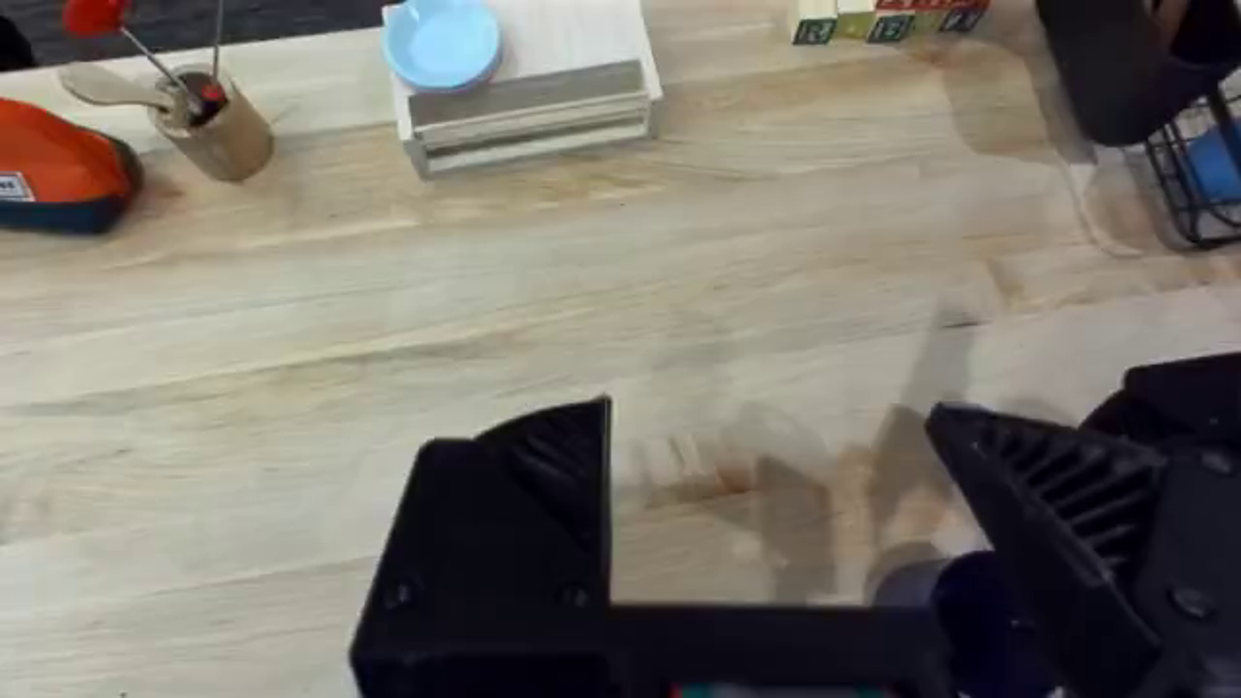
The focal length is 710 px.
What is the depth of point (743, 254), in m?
0.521
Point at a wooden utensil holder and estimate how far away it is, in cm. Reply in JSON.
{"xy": [218, 132], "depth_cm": 48.3}
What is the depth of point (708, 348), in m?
0.501
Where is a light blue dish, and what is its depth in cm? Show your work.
Position in the image: (443, 39)
Opposite edges: (382, 46), (501, 46)
Apparent size = 501 - 382 = 119 px
Real size: about 8.1 cm
Distance = focal length * real size / apparent size = 710 * 8.1 / 119 = 48.3 cm
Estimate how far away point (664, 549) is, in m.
0.464
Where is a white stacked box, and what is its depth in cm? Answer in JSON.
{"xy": [524, 107], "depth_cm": 50.9}
